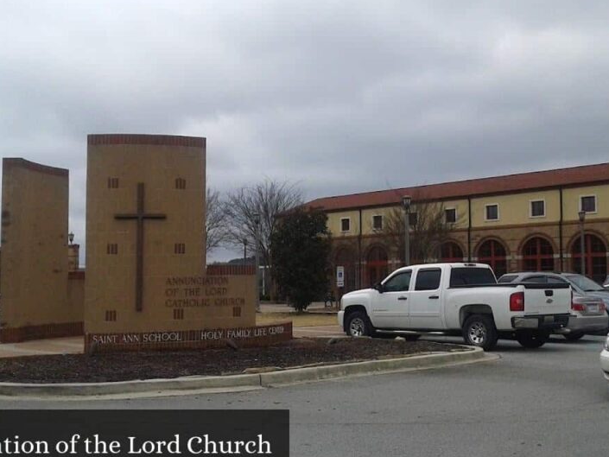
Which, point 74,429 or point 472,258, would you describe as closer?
point 74,429

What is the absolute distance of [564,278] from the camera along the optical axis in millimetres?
20402

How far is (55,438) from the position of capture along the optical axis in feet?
25.2

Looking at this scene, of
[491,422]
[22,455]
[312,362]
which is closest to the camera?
[22,455]

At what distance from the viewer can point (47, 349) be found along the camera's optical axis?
15850 millimetres

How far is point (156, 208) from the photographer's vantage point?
15.2 m

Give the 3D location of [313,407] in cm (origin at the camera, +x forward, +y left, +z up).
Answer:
(954, -11, -223)

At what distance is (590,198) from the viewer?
2052 inches

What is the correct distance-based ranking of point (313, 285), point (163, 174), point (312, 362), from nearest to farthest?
point (312, 362) → point (163, 174) → point (313, 285)

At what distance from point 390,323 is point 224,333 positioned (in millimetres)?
4331

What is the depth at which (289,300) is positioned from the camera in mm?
36260

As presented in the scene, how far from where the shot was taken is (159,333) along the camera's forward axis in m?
14.8

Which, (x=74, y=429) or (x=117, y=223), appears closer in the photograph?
(x=74, y=429)

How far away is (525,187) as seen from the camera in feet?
182

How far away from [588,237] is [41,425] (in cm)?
4960

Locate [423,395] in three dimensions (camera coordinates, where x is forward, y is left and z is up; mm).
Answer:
(10401, -1624, -2271)

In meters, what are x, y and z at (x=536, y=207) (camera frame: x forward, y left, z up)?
(54.67, -16.67, 1.49)

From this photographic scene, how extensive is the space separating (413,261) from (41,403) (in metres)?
40.8

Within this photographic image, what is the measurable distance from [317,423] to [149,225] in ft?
25.1

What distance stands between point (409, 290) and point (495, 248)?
41962mm

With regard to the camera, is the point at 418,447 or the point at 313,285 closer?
the point at 418,447

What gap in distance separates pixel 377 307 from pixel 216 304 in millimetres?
4276

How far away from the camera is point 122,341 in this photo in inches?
566
